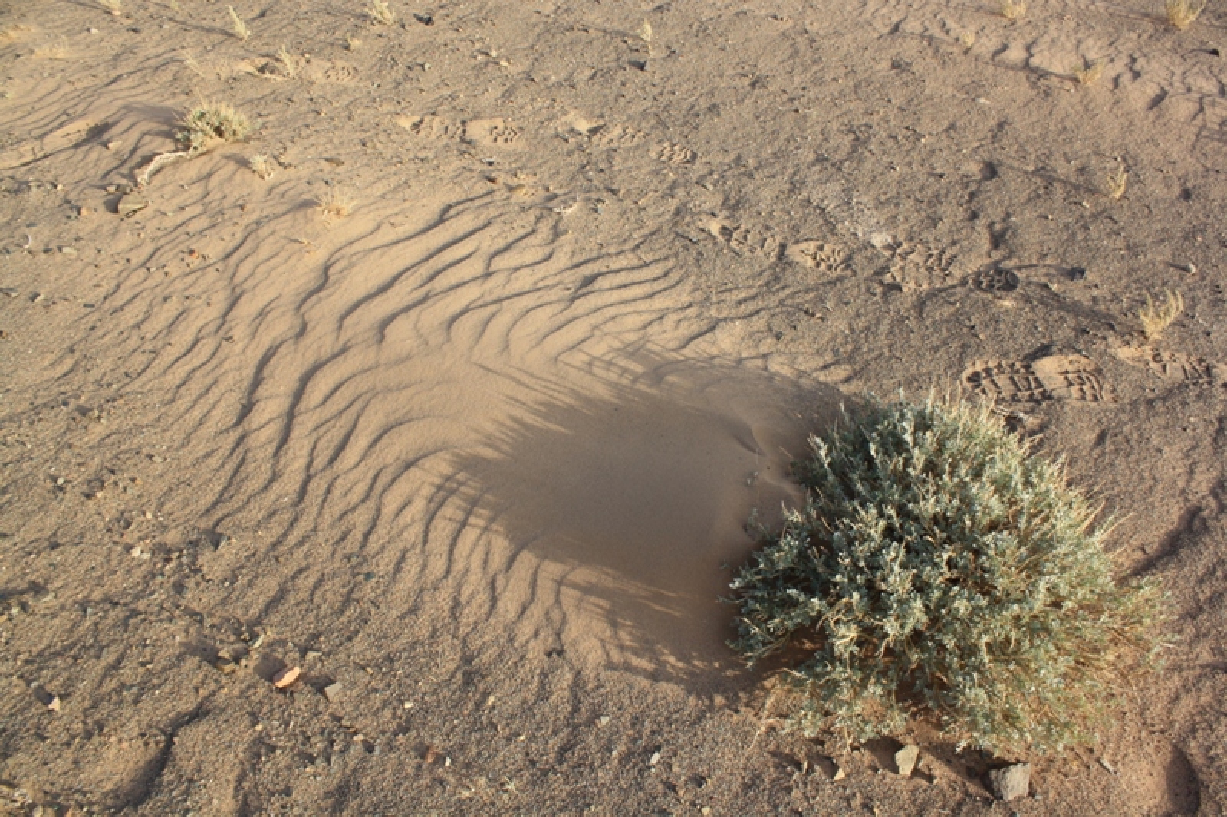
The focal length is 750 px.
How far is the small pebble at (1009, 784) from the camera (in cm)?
294.5
